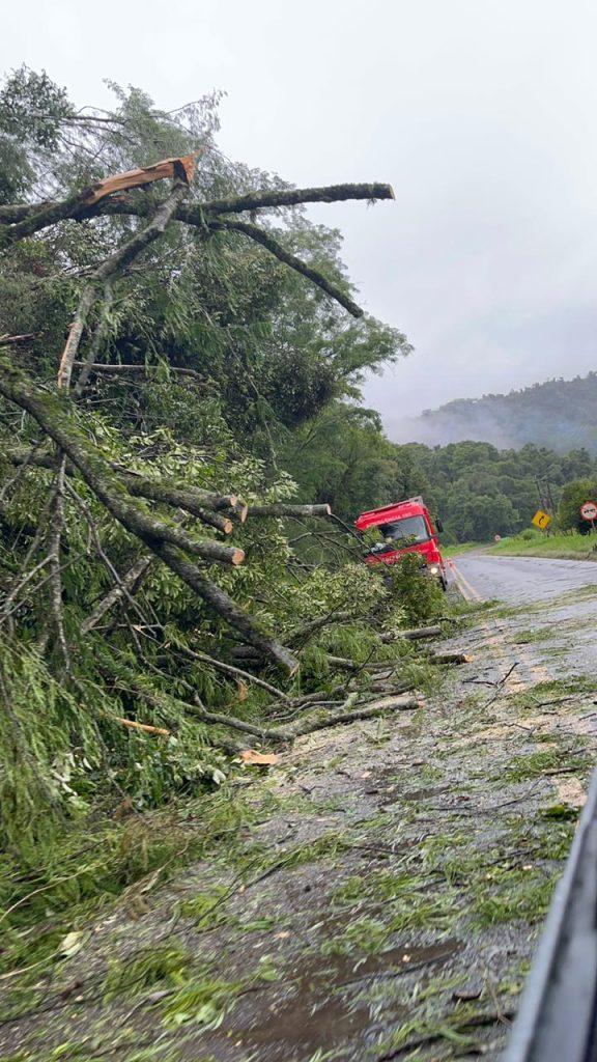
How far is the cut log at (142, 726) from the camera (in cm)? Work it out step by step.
Edge pixels: (116, 720), (169, 734)
Real size ≈ 34.8 cm
Size in pixels = √((169 − 116)² + (734 − 720)²) = 55 px
Focal length ≈ 760 px
Depth = focal length × real size / size in pixels = 760 × 34.8 / 55 = 480.9 cm
